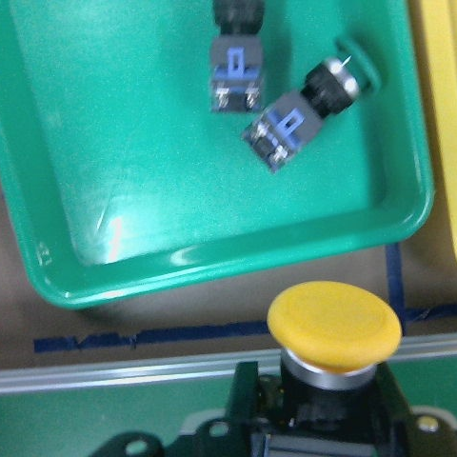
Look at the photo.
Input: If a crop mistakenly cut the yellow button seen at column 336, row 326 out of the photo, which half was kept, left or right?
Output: left
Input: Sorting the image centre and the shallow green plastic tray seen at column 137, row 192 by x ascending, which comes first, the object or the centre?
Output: the object
